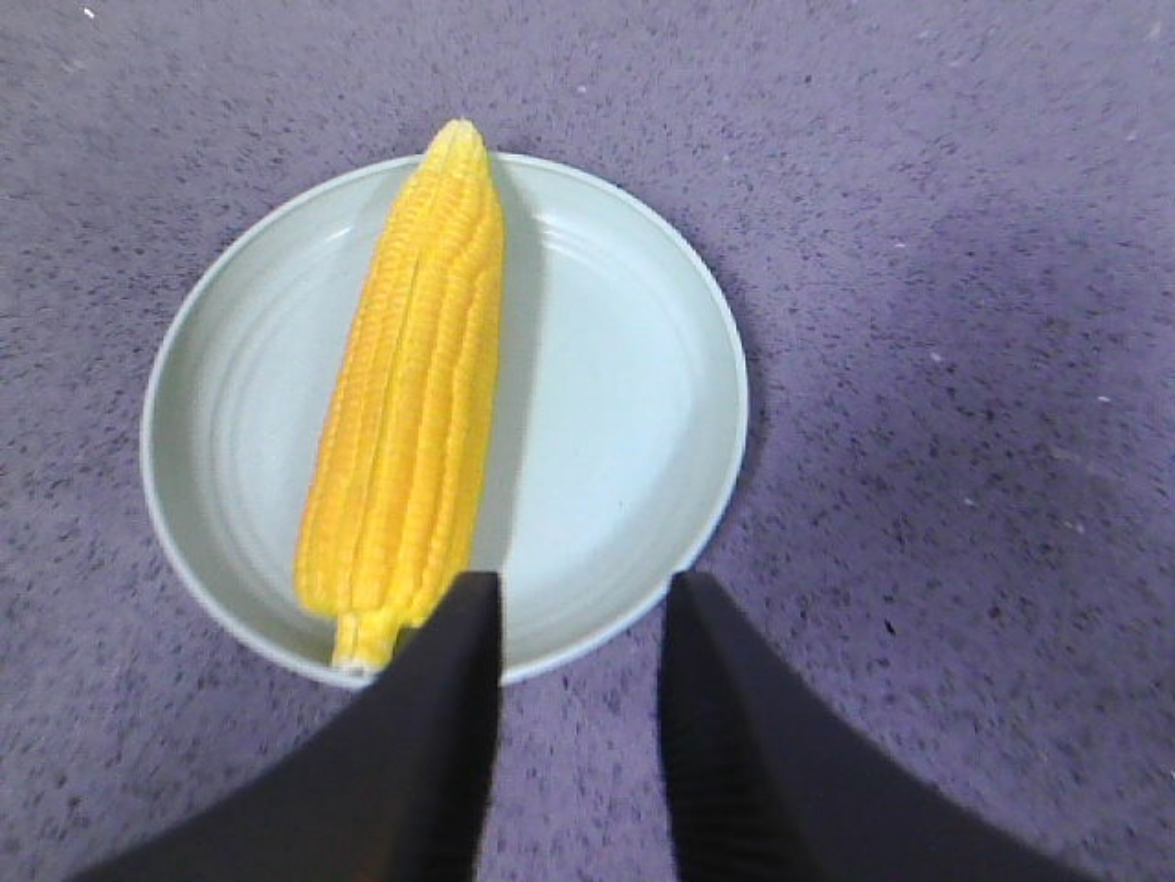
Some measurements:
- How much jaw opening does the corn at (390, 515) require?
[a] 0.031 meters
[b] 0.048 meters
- [b]
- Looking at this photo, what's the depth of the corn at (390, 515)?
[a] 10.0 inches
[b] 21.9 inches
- [a]
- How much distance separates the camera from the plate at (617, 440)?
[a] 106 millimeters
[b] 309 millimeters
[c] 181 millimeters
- [b]
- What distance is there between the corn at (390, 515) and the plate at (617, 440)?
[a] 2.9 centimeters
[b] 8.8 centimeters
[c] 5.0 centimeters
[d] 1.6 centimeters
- [b]
